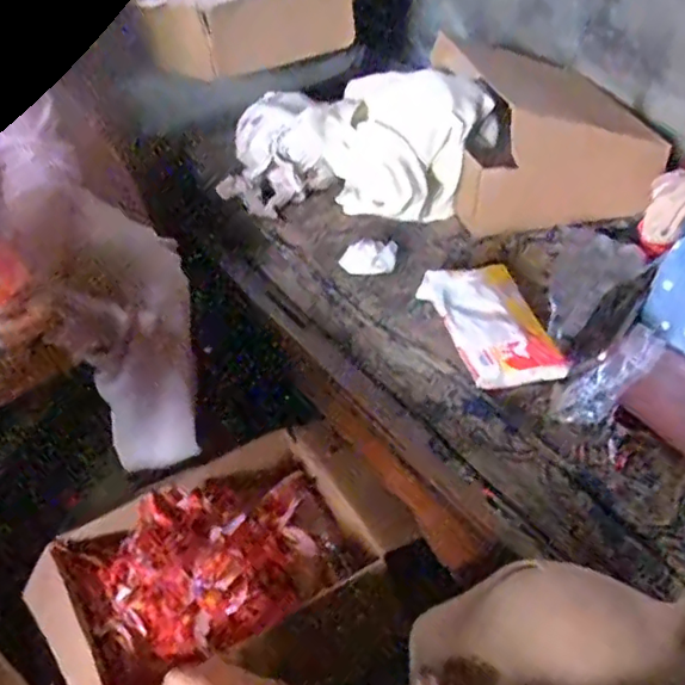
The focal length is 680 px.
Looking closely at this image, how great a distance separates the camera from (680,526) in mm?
570

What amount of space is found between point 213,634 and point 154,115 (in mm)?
679

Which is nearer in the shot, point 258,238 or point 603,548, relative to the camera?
point 603,548

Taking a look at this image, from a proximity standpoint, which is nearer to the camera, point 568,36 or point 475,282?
point 475,282

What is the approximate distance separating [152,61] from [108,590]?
693 millimetres

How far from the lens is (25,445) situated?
2.696 ft

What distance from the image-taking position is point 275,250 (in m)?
0.895

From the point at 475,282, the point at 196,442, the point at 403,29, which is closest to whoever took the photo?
the point at 475,282

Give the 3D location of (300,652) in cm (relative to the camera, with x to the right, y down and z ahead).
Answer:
(-4.8, 34.9, 76.8)

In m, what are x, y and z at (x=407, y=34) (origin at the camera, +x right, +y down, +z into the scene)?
(0.112, -0.532, 1.176)

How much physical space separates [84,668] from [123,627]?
55 mm

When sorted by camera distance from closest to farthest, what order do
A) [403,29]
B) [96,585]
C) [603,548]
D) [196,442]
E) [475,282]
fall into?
1. [603,548]
2. [475,282]
3. [96,585]
4. [196,442]
5. [403,29]

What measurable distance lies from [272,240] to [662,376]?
0.501m

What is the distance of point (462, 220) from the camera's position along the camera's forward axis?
0.877m

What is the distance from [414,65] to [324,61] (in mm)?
222

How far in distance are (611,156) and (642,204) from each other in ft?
0.234

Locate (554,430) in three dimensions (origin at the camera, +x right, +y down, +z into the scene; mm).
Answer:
(203, 84, 654)

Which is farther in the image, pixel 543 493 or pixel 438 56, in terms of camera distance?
pixel 438 56

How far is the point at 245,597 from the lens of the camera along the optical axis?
0.777m

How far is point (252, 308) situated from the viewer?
0.889 metres

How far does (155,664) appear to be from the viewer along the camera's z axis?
73.3 centimetres

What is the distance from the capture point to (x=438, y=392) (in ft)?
2.309

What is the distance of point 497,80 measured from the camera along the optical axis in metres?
1.091
